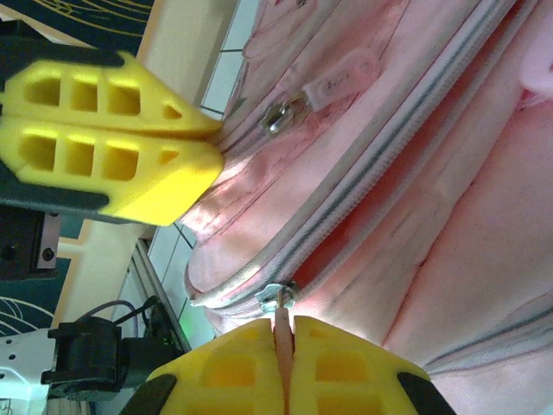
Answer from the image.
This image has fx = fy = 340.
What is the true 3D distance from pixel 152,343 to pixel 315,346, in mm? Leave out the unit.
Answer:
452
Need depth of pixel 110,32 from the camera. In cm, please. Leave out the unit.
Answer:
57.2
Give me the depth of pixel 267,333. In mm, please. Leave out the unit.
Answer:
81
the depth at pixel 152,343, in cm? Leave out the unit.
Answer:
46.1
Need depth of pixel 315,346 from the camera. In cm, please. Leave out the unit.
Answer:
7.3
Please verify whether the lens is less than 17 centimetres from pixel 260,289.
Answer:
Yes
